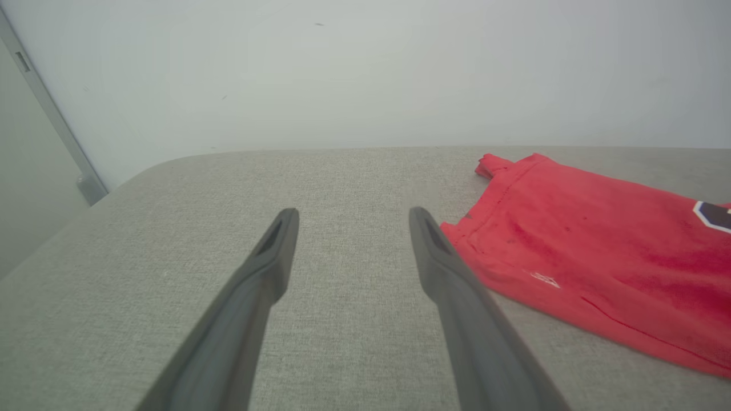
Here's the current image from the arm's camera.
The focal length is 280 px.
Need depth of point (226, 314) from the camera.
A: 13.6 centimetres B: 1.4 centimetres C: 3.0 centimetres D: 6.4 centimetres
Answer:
D
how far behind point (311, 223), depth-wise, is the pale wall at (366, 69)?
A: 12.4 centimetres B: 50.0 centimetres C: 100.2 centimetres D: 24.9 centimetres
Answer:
D
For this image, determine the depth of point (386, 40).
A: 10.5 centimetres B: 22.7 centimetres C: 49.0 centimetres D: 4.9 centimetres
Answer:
C
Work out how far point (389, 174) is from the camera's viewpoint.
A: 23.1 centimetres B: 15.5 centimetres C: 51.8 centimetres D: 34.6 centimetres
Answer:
D
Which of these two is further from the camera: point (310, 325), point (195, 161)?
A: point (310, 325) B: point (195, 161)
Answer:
B
